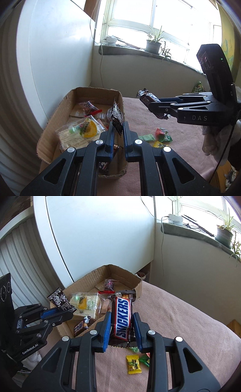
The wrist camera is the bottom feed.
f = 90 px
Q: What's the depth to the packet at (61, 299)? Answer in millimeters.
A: 124 millimeters
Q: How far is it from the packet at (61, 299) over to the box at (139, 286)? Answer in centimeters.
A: 19 centimeters
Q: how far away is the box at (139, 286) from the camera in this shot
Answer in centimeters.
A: 25 centimeters
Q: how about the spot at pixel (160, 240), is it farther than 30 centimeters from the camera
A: yes
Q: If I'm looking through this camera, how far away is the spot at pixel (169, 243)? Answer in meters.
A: 0.50 meters
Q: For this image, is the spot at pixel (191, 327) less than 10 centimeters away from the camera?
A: no
